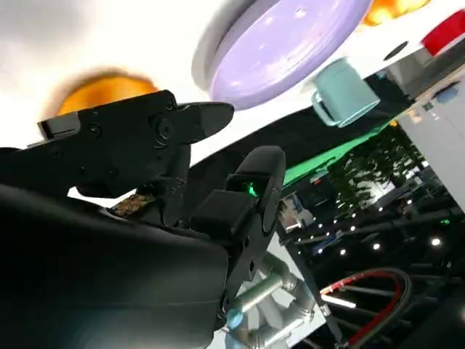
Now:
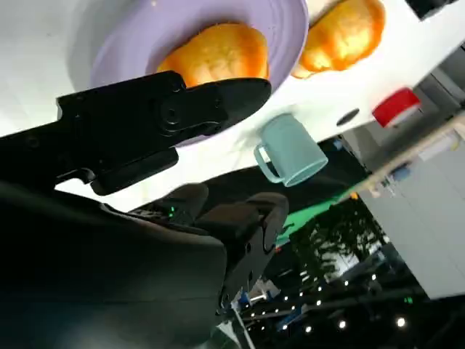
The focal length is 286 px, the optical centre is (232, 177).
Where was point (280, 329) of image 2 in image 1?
[316, 252]
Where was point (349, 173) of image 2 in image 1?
[393, 104]
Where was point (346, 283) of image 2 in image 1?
[380, 209]
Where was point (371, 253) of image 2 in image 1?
[408, 178]
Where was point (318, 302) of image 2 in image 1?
[352, 228]
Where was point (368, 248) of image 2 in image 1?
[405, 174]
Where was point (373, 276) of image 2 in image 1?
[409, 201]
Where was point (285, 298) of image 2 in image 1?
[320, 226]
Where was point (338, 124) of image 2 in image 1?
[385, 59]
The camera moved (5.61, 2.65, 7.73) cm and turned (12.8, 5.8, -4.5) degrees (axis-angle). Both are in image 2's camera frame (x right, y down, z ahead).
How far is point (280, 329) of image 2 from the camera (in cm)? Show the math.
Same point in image 1: (316, 252)
Lens distortion: small
With the camera's turn undone = (316, 252) rotated by (-12.8, -5.8, 4.5) degrees = (282, 329)
Shift in x = 282 - 280 = 2 px, too small to triangulate
Estimated depth: about 449.8 cm
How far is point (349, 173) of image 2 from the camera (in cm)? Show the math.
Same point in image 1: (393, 104)
Lens distortion: small
With the camera's turn undone = (393, 104) rotated by (-12.8, -5.8, 4.5) degrees = (356, 182)
Shift in y = 182 - 173 = 9 px, too small to triangulate
Estimated depth: about 106.3 cm
